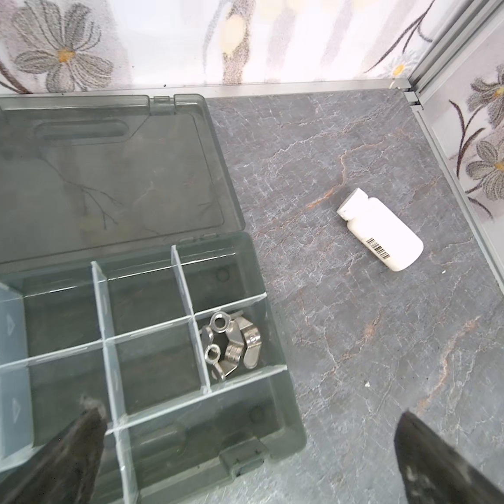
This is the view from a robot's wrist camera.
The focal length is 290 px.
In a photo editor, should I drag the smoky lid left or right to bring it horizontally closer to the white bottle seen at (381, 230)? Right
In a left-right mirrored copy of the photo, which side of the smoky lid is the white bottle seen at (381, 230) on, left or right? Left
